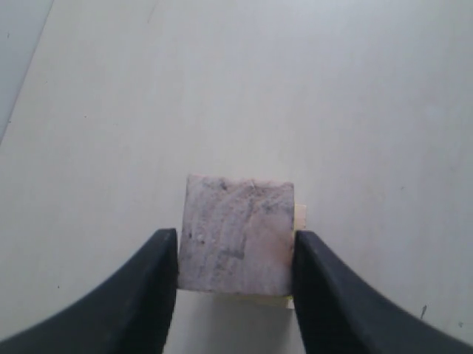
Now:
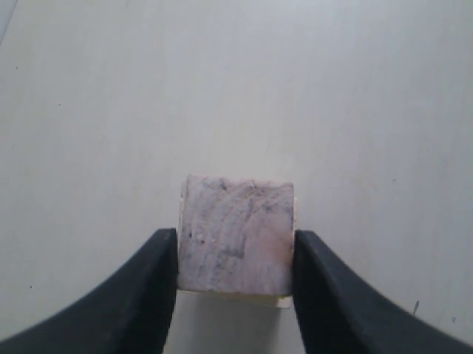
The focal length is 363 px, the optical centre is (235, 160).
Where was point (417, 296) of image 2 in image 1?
[425, 301]
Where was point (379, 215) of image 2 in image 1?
[387, 219]
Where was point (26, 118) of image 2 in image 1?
[49, 122]
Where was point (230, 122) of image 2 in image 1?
[242, 126]
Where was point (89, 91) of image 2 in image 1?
[107, 97]
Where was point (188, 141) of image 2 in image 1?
[201, 144]
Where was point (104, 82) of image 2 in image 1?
[122, 88]
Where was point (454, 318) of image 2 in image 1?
[461, 323]
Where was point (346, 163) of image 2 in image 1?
[354, 167]
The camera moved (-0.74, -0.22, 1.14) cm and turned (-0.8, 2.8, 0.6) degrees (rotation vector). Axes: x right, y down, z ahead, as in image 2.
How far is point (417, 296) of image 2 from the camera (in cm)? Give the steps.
Same point in image 1: (425, 301)
Lens distortion: small
Corrected for the turn = (425, 301) rotated by (0.8, -2.8, -0.6) degrees = (403, 290)
Disparity in x = 403 − 417 = -14 px
Pixels from centre = 403 − 235 = 168 px
Depth = (focal length × move right − pixels from centre × move ahead) / disparity = (363 × (-0.74) − 168 × 1.14) / (-14) = (-268.62 − 191.52) / (-14) = -460.14 / (-14) = 32.9 cm
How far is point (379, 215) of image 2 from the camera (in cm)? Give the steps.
Same point in image 1: (387, 219)
Lens distortion: small
Corrected for the turn = (387, 219) rotated by (0.8, -2.8, -0.6) degrees = (367, 211)
Disparity in x = 367 − 379 = -12 px
Pixels from centre = 367 − 235 = 132 px
Depth = (focal length × move right − pixels from centre × move ahead) / disparity = (363 × (-0.74) − 132 × 1.14) / (-12) = (-268.62 − 150.48) / (-12) = -419.1 / (-12) = 34.9 cm
